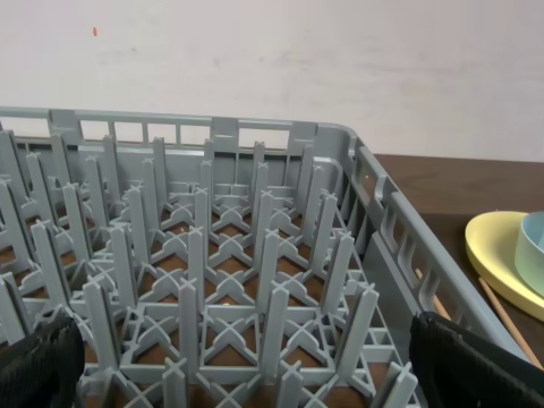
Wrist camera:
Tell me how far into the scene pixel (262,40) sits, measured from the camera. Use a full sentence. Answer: In camera coordinates, pixel (262,40) has a depth of 20.8 in.
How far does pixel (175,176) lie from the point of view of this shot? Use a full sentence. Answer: The camera is separated from pixel (175,176) by 17.4 in.
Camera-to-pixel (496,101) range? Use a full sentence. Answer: The distance from the camera to pixel (496,101) comes out to 24.0 in.
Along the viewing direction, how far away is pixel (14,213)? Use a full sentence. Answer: From the lens, pixel (14,213) is about 11.2 in away.
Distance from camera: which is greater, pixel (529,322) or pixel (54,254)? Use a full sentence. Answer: From the camera's viewpoint, the farther of pixel (529,322) and pixel (54,254) is pixel (529,322).
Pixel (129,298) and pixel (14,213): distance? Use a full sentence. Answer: As the crow flies, pixel (129,298) to pixel (14,213) is 4.8 in.
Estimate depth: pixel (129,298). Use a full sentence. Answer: Looking through the camera, pixel (129,298) is about 10.7 in away.
